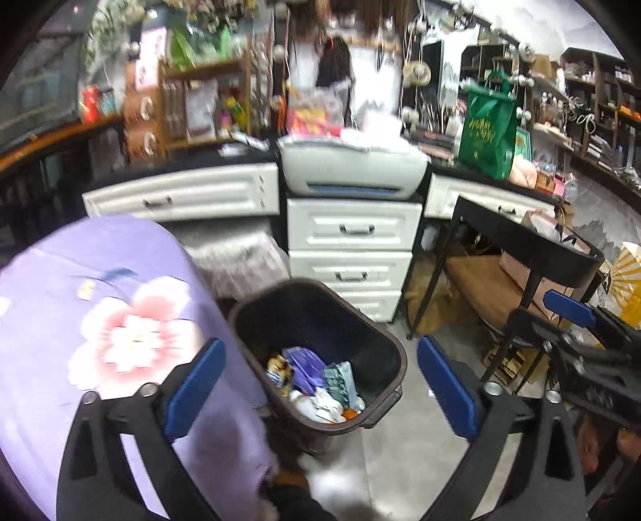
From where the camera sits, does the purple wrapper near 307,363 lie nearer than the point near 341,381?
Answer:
no
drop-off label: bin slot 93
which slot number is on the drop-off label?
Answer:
The label says slot 93.
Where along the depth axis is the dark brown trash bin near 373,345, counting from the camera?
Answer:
428 mm
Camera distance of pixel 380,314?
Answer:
1010 mm
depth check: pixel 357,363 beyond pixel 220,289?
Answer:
no
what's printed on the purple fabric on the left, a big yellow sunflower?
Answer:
No, it's a pink flower.
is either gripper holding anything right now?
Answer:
No, both grippers look open and empty.
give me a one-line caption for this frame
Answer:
A cluttered room with white drawers, a chair and an open trash bin between two robot grippers.
